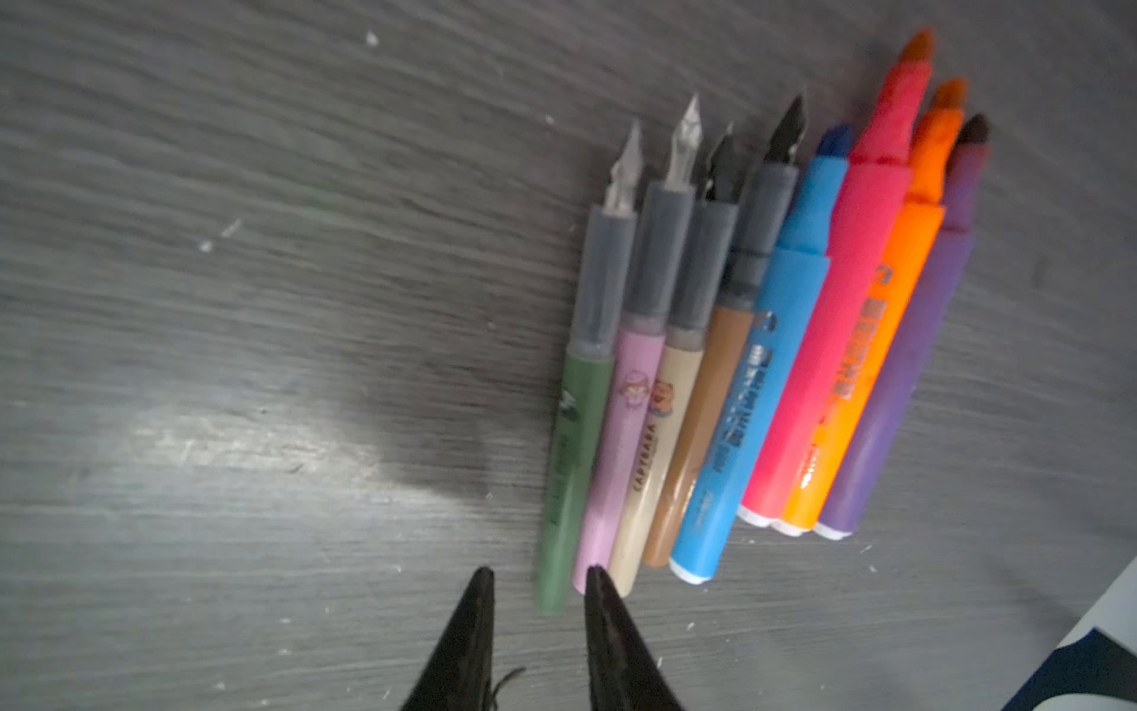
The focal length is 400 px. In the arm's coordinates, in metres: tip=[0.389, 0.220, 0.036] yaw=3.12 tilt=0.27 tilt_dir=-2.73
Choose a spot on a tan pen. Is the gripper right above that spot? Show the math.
Tan pen: pixel (776, 176)
Where the gripper would land: (536, 528)
Offset right in the picture ≈ 0.055 m
Offset up in the picture ≈ 0.086 m
Picture right, in the arm's axes = (cos(yaw), sin(yaw)) = (cos(3.12), sin(3.12)) = (-1.000, 0.022)
Picture up, in the arm's axes = (-sin(yaw), cos(yaw)) = (-0.022, -1.000)
Move = offset right · picture right + offset up · picture up = 0.055 · (-1.000, 0.022) + 0.086 · (-0.022, -1.000) = (-0.057, -0.085) m
Goal = tip + move = (0.389, 0.220) + (-0.057, -0.085) = (0.332, 0.135) m
Distance to move = √((-0.057)² + (-0.085)²) = 0.102 m
Lined up (within 0.02 m)? 0.102 ≥ 0.02, so no
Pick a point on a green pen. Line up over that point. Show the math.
Green pen: pixel (590, 354)
Where the gripper would land: (536, 528)
Offset right in the picture ≈ 0.013 m
Offset up in the picture ≈ 0.049 m
Picture right, in the arm's axes = (cos(yaw), sin(yaw)) = (cos(3.12), sin(3.12)) = (-1.000, 0.022)
Picture up, in the arm's axes = (-sin(yaw), cos(yaw)) = (-0.022, -1.000)
Move = offset right · picture right + offset up · picture up = 0.013 · (-1.000, 0.022) + 0.049 · (-0.022, -1.000) = (-0.014, -0.049) m
Goal = tip + move = (0.389, 0.220) + (-0.014, -0.049) = (0.375, 0.171) m
Distance to move = √((-0.014)² + (-0.049)²) = 0.051 m
Lined up before moving (within 0.02 m)? 0.051 ≥ 0.02, so no
